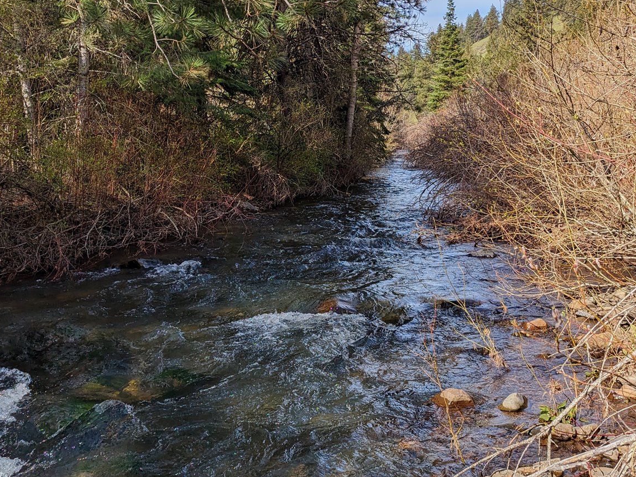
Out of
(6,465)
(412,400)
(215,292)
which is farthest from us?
(215,292)

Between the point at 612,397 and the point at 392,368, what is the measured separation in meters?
1.92

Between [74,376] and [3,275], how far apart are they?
3403 mm

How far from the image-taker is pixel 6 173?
26.1ft

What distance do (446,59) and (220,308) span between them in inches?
1638

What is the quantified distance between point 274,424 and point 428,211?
8910 mm

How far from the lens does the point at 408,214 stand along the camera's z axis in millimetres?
13692

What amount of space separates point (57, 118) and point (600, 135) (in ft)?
27.6

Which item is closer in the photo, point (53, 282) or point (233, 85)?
point (53, 282)

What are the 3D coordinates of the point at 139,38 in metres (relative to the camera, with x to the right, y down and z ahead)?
(-2.42, -2.71, 7.61)

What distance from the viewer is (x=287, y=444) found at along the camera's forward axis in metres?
4.48

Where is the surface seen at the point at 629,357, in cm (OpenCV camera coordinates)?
(134, 51, 250)

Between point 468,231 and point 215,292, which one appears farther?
point 468,231

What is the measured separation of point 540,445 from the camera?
380 cm

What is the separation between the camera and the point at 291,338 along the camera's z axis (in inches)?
254

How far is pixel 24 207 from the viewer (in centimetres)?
833

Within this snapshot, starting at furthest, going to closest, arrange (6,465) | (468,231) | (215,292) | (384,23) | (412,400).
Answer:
(384,23) → (468,231) → (215,292) → (412,400) → (6,465)

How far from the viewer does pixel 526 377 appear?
537 centimetres

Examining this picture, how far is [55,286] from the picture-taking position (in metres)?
8.06

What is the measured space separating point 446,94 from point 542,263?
90.7 ft

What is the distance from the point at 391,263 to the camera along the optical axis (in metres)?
9.48

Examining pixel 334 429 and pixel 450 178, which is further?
pixel 450 178

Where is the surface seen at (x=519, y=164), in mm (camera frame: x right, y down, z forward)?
(2984, -1097, 8511)
